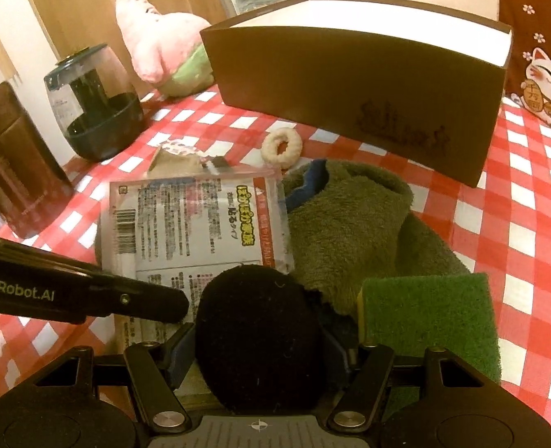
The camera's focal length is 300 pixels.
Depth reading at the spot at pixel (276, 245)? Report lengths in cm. 17.1 centimeters
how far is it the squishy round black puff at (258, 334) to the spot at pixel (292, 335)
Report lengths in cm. 1.4 centimeters
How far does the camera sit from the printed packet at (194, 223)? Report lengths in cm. 17.3 centimeters
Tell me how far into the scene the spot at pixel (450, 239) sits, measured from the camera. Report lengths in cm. 20.8 centimeters
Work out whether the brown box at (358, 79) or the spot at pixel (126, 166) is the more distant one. The spot at pixel (126, 166)
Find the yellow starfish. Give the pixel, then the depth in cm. Not in the image
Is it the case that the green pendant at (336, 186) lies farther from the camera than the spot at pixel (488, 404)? Not in view
